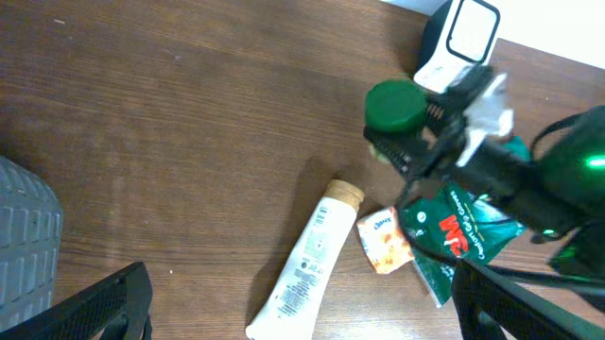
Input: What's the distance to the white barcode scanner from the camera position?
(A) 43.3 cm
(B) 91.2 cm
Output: (A) 43.3 cm
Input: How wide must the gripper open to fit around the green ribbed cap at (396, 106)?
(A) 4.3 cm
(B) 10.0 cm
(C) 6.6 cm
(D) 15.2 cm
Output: (C) 6.6 cm
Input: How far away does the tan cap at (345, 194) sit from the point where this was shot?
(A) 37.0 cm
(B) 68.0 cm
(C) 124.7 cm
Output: (A) 37.0 cm
